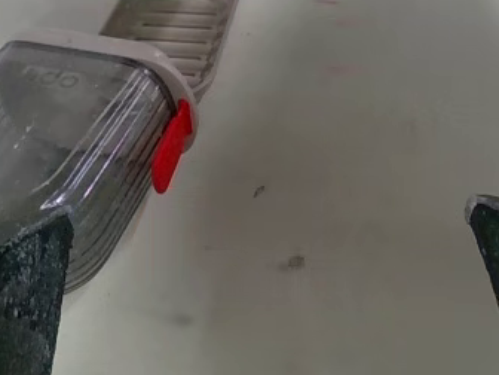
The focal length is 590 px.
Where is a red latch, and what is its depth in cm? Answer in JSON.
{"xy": [168, 145], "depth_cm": 18.7}
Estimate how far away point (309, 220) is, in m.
0.184
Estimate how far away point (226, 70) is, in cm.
24.3
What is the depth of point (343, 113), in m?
0.219
